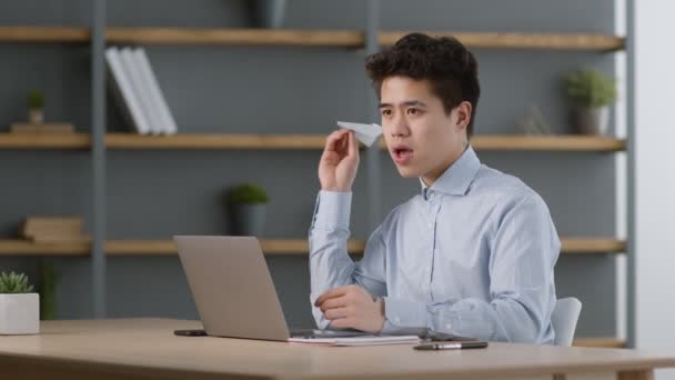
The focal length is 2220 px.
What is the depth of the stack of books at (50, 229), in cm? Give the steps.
Endpoints: (20, 229), (84, 229)
Real size ≈ 23.4 cm
Apparent size = 84 - 20 = 64 px
Distance from the camera = focal length · real size / apparent size = 2220 · 23.4 / 64 = 811.7 cm
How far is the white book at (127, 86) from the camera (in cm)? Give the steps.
Endpoints: (108, 48), (144, 134)
Real size ≈ 34.0 cm
Apparent size = √((144 - 108)² + (134 - 48)²) = 93 px
Distance from the camera = focal length · real size / apparent size = 2220 · 34.0 / 93 = 811.6 cm
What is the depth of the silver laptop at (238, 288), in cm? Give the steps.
Endpoints: (173, 238), (289, 337)
Real size ≈ 27.6 cm
Apparent size = √((289 - 173)² + (337 - 238)²) = 153 px
Distance from the camera = focal length · real size / apparent size = 2220 · 27.6 / 153 = 400.5 cm
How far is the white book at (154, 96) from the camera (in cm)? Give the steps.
Endpoints: (136, 47), (172, 133)
Real size ≈ 34.2 cm
Apparent size = √((172 - 136)² + (133 - 47)²) = 93 px
Distance from the camera = focal length · real size / apparent size = 2220 · 34.2 / 93 = 816.4 cm
